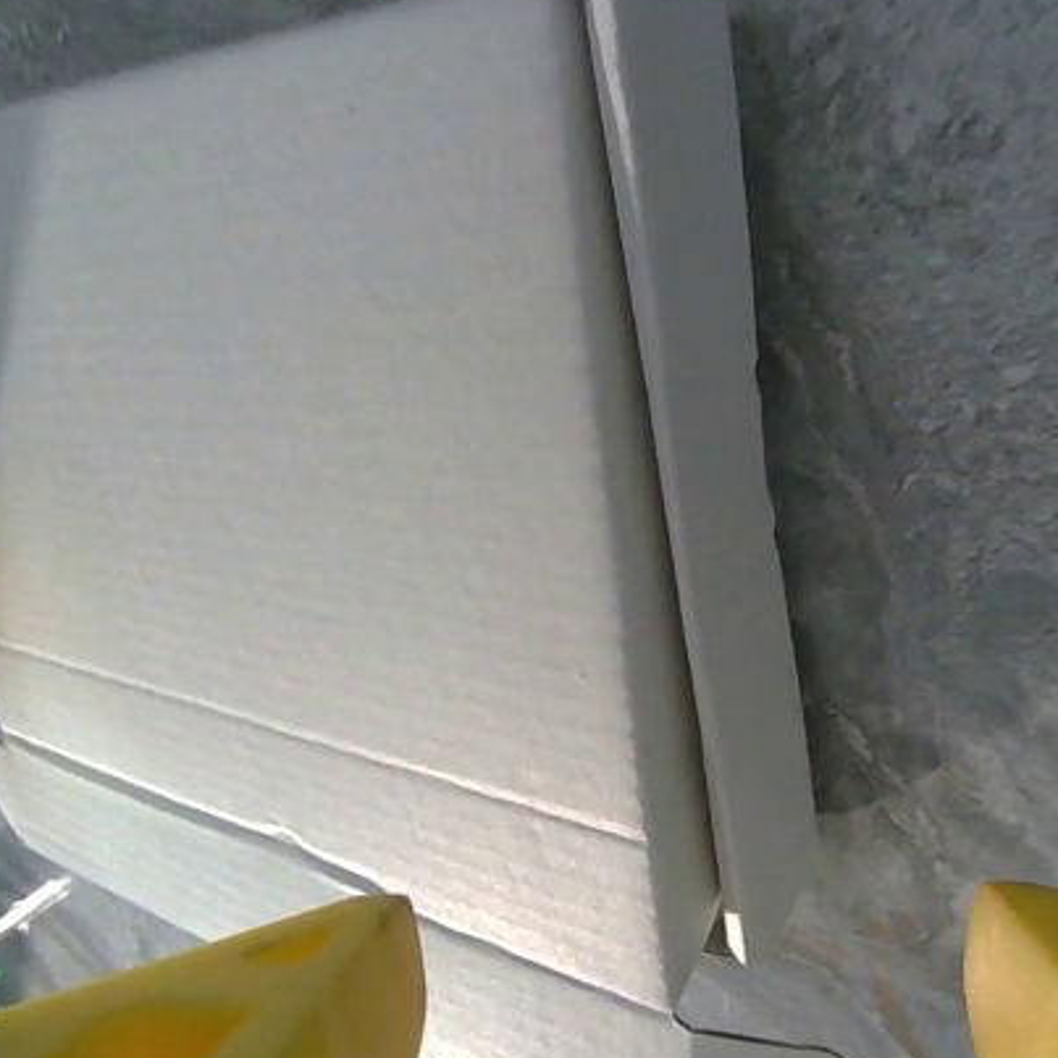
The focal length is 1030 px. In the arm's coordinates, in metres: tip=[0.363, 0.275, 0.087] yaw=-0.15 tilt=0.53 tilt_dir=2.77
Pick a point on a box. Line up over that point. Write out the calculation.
Box: at (308, 366)
Where the gripper would land: (930, 651)
Offset right in the picture ≈ -0.073 m
Offset up in the picture ≈ 0.045 m
Picture right, in the arm's axes = (cos(yaw), sin(yaw)) = (cos(-0.15), sin(-0.15)) = (0.989, -0.149)
Picture up, in the arm's axes = (-sin(yaw), cos(yaw)) = (0.149, 0.989)
Move = offset right × picture right + offset up × picture up = -0.073 × (0.989, -0.149) + 0.045 × (0.149, 0.989) = (-0.065, 0.055) m
Target = tip + move = (0.363, 0.275) + (-0.065, 0.055) = (0.298, 0.330) m
Distance to move = √((-0.065)² + 0.055²) = 0.085 m
Already lined up (within 0.02 m)? 0.085 ≥ 0.02, so no
